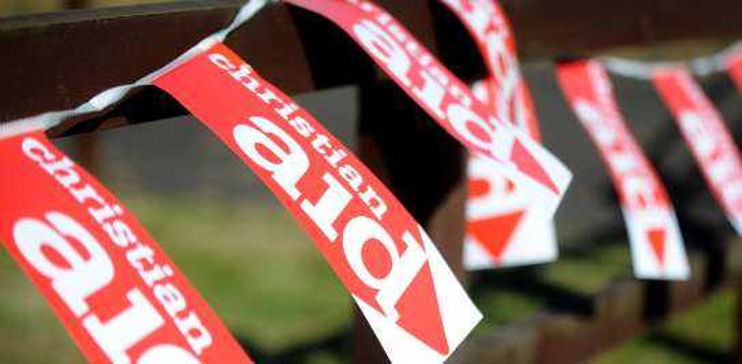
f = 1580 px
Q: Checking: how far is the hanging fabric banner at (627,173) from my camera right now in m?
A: About 1.87 m.
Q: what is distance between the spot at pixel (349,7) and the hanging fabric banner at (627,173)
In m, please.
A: Around 0.50 m.
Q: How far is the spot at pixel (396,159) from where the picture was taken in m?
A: The depth is 1.81 m.
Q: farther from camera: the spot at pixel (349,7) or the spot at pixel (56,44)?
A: the spot at pixel (349,7)
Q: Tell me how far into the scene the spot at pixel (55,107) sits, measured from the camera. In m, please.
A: I'd estimate 1.33 m.
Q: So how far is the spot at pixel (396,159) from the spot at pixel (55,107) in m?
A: About 0.57 m apart.
